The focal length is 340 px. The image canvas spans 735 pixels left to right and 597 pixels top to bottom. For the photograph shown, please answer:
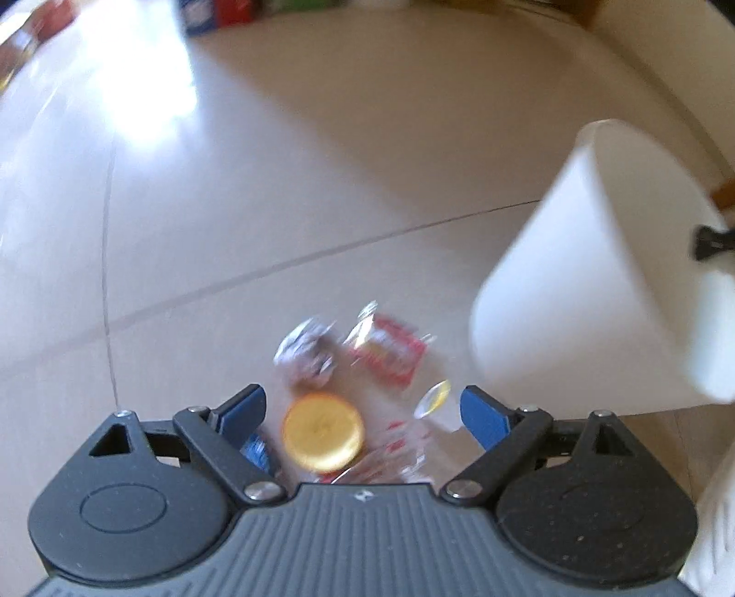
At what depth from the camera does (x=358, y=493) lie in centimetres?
6.2

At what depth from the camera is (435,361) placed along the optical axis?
0.388 meters

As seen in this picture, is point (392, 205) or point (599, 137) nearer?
point (599, 137)

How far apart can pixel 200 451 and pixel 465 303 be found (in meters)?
0.384

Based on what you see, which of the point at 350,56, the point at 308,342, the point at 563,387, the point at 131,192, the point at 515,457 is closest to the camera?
the point at 515,457

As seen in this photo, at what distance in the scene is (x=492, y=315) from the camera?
1.085ft

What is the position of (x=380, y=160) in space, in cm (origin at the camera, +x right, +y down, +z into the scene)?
(1.9, -22.5, 48.4)

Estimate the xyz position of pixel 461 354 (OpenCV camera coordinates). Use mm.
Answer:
(112, 55, 394)

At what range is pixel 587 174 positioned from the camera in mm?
164

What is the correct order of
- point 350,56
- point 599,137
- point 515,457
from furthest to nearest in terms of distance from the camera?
point 350,56 → point 599,137 → point 515,457

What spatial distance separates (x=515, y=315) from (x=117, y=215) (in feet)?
1.819

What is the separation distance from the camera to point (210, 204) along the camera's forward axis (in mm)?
429

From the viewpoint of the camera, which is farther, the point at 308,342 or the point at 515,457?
the point at 308,342

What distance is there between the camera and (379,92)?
0.549 meters

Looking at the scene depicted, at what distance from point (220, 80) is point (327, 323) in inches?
22.39

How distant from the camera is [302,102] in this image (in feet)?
1.707

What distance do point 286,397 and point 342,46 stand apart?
2.434 ft

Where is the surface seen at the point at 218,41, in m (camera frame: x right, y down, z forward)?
(-0.382, -0.684, 0.603)

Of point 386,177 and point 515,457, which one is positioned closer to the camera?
point 515,457

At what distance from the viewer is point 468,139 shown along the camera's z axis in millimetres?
525

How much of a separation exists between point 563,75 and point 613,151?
2.829 ft

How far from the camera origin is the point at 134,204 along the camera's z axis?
41.8 centimetres

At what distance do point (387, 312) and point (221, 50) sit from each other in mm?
751
